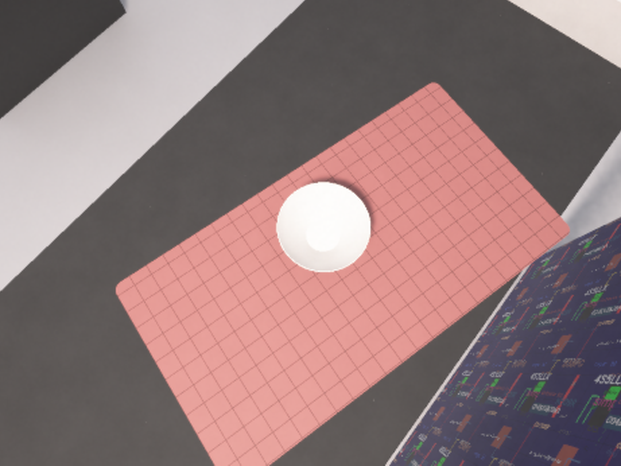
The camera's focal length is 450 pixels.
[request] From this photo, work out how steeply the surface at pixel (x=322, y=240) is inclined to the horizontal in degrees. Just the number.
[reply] 0
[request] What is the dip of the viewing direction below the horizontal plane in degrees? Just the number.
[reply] 74
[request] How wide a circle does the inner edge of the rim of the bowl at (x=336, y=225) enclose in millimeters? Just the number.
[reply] 146
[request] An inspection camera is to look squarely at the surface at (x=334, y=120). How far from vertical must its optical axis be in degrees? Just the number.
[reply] 0
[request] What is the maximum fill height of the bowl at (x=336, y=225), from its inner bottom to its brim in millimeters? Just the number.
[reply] 51
